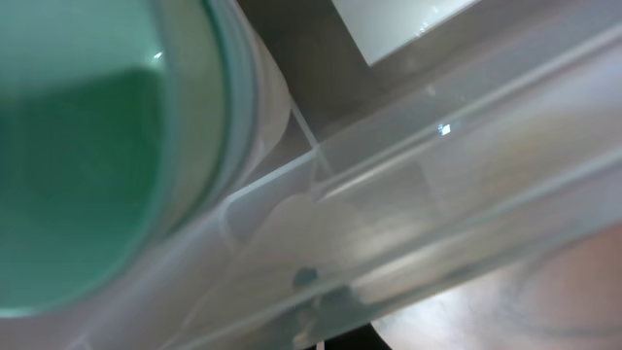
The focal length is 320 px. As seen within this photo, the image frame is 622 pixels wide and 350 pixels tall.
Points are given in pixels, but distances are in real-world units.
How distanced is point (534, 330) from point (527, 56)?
0.489 ft

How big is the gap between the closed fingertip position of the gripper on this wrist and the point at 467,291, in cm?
12.6

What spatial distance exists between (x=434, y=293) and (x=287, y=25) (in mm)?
170

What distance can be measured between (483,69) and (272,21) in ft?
0.359

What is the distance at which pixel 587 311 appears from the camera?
0.171 m

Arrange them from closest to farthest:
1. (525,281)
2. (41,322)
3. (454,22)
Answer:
(454,22), (525,281), (41,322)

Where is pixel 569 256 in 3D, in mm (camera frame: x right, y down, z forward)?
(137, 43, 167)

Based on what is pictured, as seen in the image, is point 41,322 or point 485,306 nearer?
point 485,306

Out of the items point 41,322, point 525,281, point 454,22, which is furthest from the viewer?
point 41,322

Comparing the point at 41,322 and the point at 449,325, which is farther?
the point at 41,322

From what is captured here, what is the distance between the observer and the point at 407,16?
6.06 inches

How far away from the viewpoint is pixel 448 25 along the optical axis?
0.153 m

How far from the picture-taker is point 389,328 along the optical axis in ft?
0.621

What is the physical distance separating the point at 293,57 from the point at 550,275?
0.599ft

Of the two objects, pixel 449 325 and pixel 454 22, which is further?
pixel 449 325

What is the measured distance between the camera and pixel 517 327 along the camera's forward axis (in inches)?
7.03

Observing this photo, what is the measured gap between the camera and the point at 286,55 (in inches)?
6.57

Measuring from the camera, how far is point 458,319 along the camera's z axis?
182mm

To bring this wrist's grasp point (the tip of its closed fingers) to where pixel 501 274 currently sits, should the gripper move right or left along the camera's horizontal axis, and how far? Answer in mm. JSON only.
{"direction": "right", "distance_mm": 106}

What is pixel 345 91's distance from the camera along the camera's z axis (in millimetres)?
166

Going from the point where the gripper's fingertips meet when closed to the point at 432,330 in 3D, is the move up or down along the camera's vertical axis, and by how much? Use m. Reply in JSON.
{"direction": "down", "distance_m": 0.058}

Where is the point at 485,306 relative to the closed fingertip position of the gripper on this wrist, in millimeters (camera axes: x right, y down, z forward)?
(99, 41, 84)

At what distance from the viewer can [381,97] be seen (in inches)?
6.52

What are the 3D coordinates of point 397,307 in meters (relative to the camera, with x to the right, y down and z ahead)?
(0.050, 0.078, 0.186)

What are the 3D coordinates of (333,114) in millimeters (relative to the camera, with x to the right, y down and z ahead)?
(11, -33, 171)

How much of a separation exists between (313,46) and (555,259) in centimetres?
17.2

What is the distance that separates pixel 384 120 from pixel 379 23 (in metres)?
0.048
